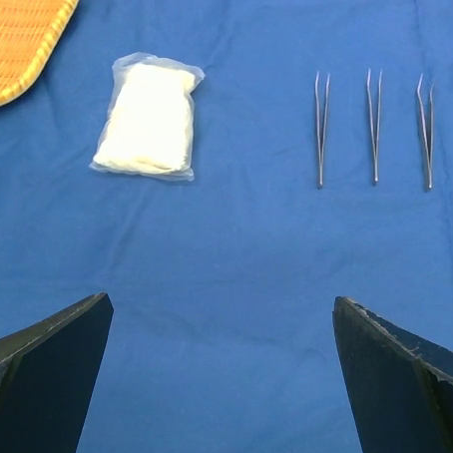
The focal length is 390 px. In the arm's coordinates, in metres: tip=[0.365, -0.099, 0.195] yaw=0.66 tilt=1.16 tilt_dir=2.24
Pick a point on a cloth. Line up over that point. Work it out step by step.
Cloth: at (223, 268)
Spot straight below the gripper: (232, 341)
Error right in the image ≈ -0.008 m
Error up in the image ≈ 0.060 m
Image right, in the arm's axes = (cos(yaw), sin(yaw)) = (cos(0.66), sin(0.66)) = (0.790, 0.613)
Image up, in the arm's axes = (-sin(yaw), cos(yaw)) = (-0.613, 0.790)
Move = error right · image right + error up · image up = -0.008 · (0.790, 0.613) + 0.060 · (-0.613, 0.790) = (-0.043, 0.042) m
Goal = tip + move = (0.365, -0.099) + (-0.043, 0.042) = (0.322, -0.057) m
Length of the move = √((-0.043)² + 0.042²) = 0.060 m
Lined up before the move (within 0.02 m)? 0.060 ≥ 0.02, so no
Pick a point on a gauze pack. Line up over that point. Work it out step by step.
Gauze pack: at (146, 140)
Spot straight below the gripper: (232, 341)
Error right in the image ≈ -0.076 m
Error up in the image ≈ 0.168 m
Image right, in the arm's axes = (cos(yaw), sin(yaw)) = (cos(0.66), sin(0.66)) = (0.790, 0.613)
Image up, in the arm's axes = (-sin(yaw), cos(yaw)) = (-0.613, 0.790)
Move = error right · image right + error up · image up = -0.076 · (0.790, 0.613) + 0.168 · (-0.613, 0.790) = (-0.163, 0.086) m
Goal = tip + move = (0.365, -0.099) + (-0.163, 0.086) = (0.202, -0.013) m
Length of the move = √((-0.163)² + 0.086²) = 0.184 m
Lined up before the move (within 0.02 m)? 0.184 ≥ 0.02, so no
